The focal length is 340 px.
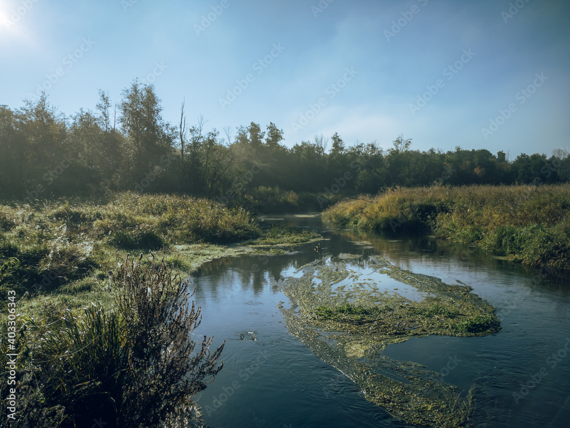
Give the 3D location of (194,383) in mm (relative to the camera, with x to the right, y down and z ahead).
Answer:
(-747, 1391, 2805)

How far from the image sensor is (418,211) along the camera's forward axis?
18859 millimetres

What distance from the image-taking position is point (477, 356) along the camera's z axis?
4.29 m

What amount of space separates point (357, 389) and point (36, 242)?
7.78 metres

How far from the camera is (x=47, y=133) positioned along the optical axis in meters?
28.7

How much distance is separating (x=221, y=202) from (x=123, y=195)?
6.06 meters

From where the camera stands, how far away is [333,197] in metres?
38.7

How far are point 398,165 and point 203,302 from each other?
163ft

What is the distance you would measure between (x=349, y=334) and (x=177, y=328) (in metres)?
2.97

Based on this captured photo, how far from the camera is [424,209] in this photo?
18.8 meters

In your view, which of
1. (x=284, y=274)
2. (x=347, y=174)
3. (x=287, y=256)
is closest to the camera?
(x=284, y=274)

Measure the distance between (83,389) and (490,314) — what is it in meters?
5.87

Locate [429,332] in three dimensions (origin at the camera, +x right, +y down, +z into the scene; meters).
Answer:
(2.16, 1.76, 5.08)

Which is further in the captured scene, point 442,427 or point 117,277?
point 117,277

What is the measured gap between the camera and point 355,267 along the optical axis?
966 cm

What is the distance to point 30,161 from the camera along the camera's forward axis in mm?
27422

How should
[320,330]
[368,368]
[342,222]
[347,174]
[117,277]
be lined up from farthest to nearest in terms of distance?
[347,174] > [342,222] > [117,277] > [320,330] > [368,368]

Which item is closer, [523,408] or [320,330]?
[523,408]

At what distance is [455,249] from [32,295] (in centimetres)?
1259

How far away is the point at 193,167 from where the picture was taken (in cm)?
3213

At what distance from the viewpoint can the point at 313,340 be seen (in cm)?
490

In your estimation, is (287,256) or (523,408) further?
(287,256)

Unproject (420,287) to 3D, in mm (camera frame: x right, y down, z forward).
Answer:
(2961, 1609, 7418)
